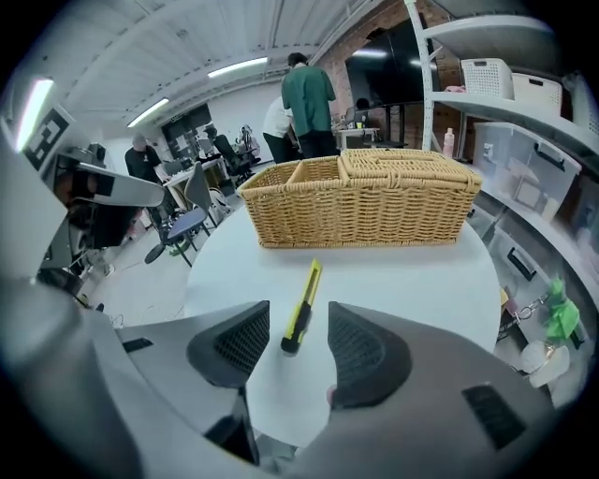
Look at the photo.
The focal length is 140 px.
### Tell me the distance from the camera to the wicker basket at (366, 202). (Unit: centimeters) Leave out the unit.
14.0

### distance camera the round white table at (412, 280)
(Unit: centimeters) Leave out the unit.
12.9

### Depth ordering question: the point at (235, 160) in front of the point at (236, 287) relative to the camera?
No.

